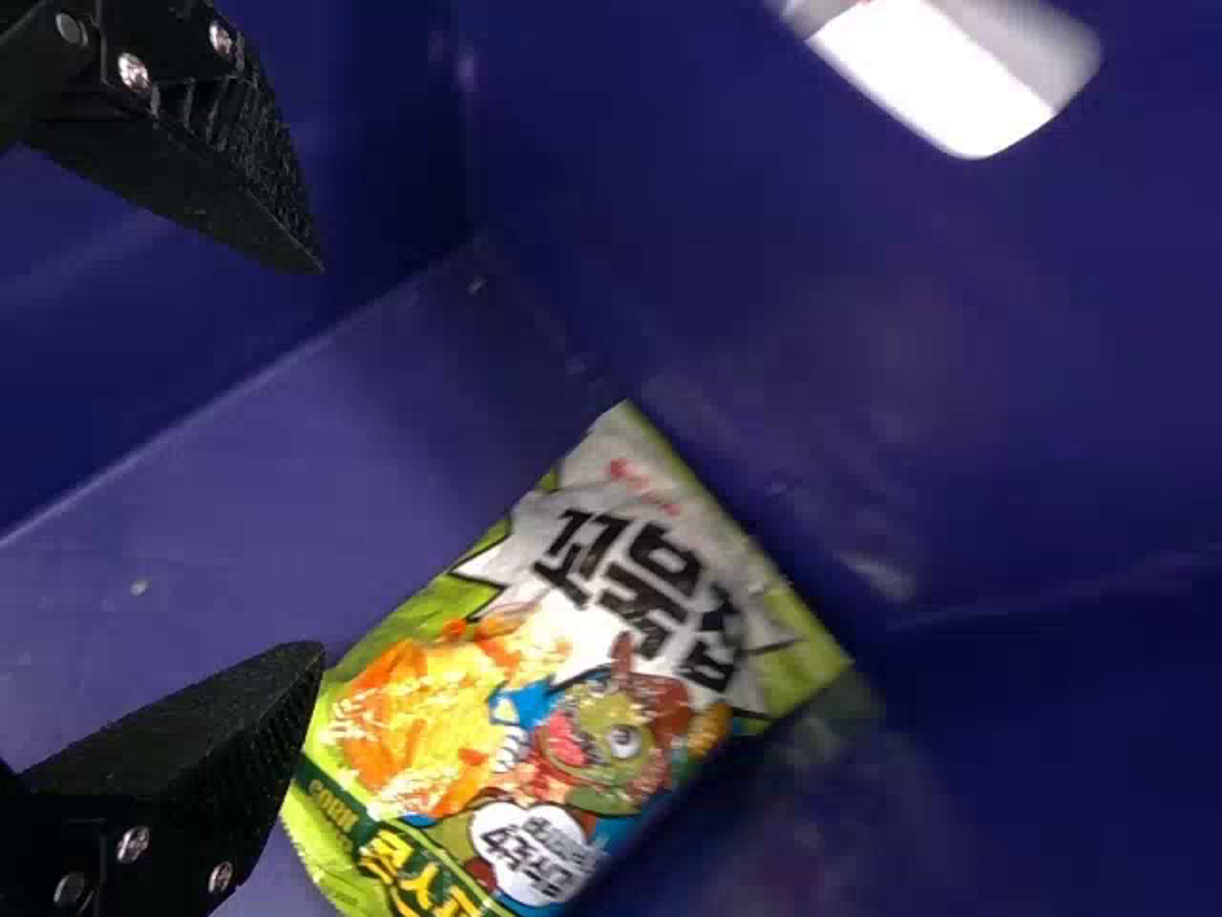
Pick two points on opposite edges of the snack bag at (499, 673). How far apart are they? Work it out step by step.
Physical size ≈ 14.3 cm
Opposite edges: (424, 586), (637, 833)
Apparent size = √((637 - 424)² + (833 - 586)²) = 326 px
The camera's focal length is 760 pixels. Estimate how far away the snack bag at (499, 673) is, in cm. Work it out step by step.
Depth = focal length × physical size / apparent size = 760 × 14.3 / 326 = 33.3 cm
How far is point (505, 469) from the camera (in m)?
0.40
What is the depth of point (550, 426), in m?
0.41
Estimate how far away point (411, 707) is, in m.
0.30
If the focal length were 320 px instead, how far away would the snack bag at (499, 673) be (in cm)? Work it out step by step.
Depth = focal length × physical size / apparent size = 320 × 14.3 / 326 = 14.0 cm
